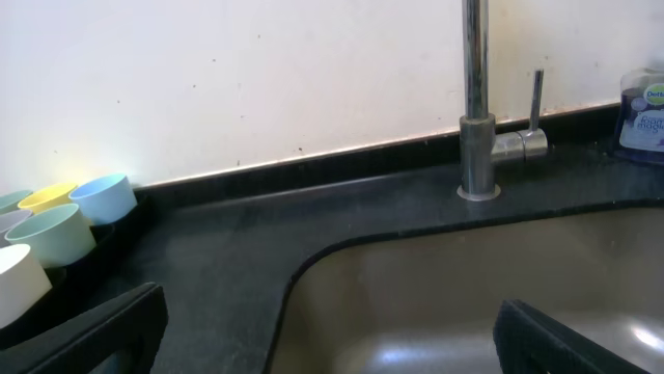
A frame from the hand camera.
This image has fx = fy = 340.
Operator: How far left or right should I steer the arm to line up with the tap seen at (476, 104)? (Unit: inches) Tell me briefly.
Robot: Around 6.1 inches to the right.
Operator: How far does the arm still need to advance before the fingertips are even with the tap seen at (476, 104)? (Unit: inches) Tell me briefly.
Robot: Approximately 12.0 inches.
